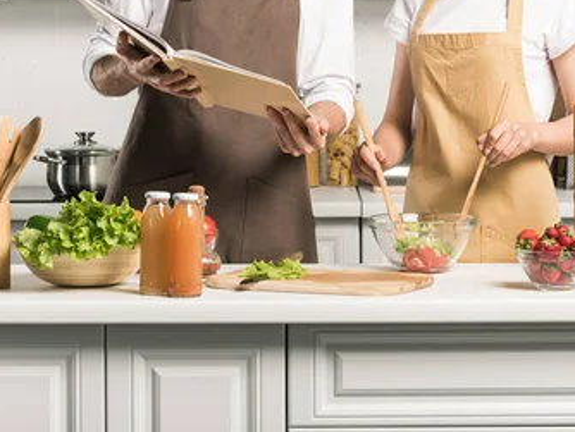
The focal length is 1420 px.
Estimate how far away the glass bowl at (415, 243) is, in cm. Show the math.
Edges: (369, 222), (474, 226)
Actual size ~ 19.7 cm
Size in pixels = sqrt((474 - 369)**2 + (226 - 222)**2) = 105 px
Depth = focal length * actual size / size in pixels = 1420 * 19.7 / 105 = 266.4 cm
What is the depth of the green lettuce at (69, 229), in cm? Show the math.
Edges: (16, 248), (140, 212)
Actual size ~ 22.6 cm
Size in pixels = sqrt((140 - 16)**2 + (248 - 212)**2) = 129 px
Depth = focal length * actual size / size in pixels = 1420 * 22.6 / 129 = 248.8 cm
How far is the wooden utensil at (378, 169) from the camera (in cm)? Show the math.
Edges: (354, 100), (395, 222)
Actual size ~ 25.1 cm
Size in pixels = sqrt((395 - 354)**2 + (222 - 100)**2) = 129 px
Depth = focal length * actual size / size in pixels = 1420 * 25.1 / 129 = 276.3 cm
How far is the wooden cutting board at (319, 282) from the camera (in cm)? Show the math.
Edges: (211, 275), (430, 285)
Actual size ~ 38.7 cm
Size in pixels = sqrt((430 - 211)**2 + (285 - 275)**2) = 219 px
Depth = focal length * actual size / size in pixels = 1420 * 38.7 / 219 = 250.9 cm
